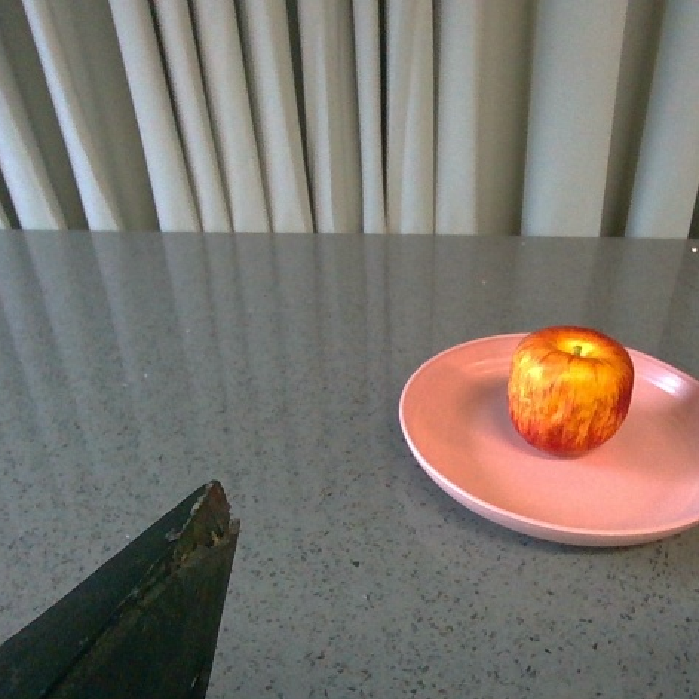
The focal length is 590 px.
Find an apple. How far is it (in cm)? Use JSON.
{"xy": [570, 385], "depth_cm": 30.7}
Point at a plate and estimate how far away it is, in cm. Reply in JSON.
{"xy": [667, 471], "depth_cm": 33.2}
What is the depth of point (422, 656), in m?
0.238
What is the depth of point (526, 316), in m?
0.522
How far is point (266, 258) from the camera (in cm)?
63.7
